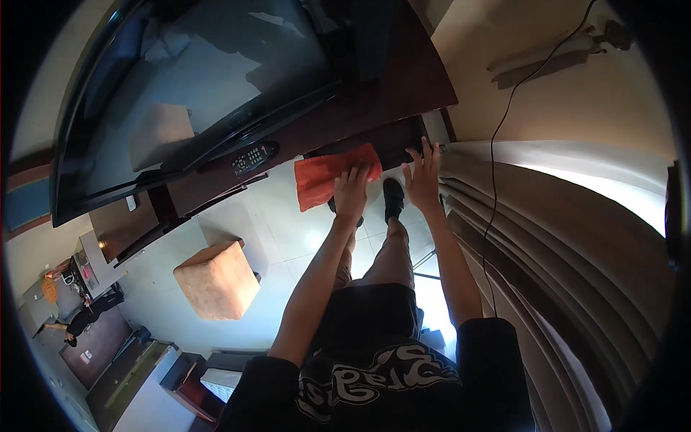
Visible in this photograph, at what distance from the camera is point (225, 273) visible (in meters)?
1.133

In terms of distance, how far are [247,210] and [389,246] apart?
1051 millimetres

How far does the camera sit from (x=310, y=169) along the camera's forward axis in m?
0.584

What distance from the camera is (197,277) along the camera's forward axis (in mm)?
1046

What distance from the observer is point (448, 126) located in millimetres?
1069

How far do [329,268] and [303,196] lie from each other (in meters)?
0.233

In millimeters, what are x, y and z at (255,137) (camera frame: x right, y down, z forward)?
(-229, -204, 508)

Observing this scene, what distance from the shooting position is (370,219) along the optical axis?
1.285 metres

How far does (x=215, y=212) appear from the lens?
146.2 centimetres

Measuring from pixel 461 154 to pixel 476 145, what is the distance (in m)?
0.116

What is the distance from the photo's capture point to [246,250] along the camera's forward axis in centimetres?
149.4

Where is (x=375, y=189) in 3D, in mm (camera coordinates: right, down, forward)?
(168, -156, 1239)

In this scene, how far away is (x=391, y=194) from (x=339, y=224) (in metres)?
0.773

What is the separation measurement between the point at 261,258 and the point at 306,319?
1274mm

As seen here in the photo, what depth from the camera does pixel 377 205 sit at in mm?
1270

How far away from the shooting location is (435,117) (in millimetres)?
1058

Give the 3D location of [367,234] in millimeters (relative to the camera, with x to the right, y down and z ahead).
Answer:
(133, 101, 1324)
